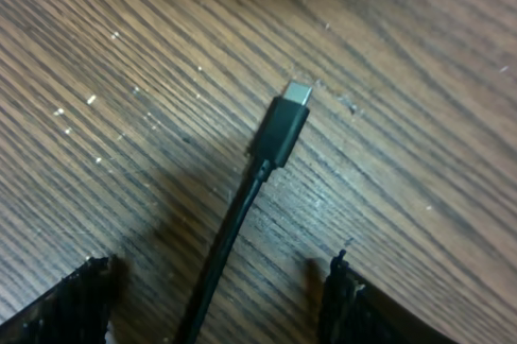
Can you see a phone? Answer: Nope.
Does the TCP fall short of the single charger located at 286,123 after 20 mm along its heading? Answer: Yep.
